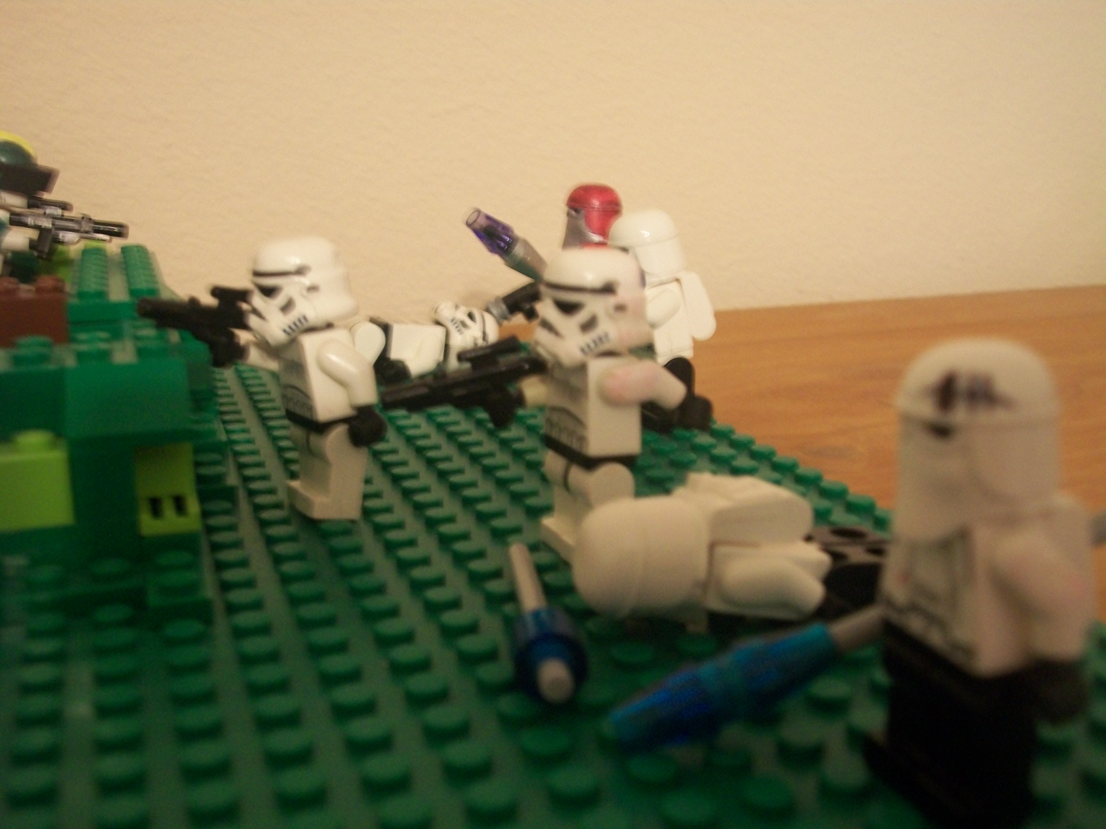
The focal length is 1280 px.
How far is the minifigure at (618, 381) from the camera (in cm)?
17.8
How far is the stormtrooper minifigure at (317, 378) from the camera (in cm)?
19.6
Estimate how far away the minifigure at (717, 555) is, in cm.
14.6
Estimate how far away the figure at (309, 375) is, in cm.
19.6
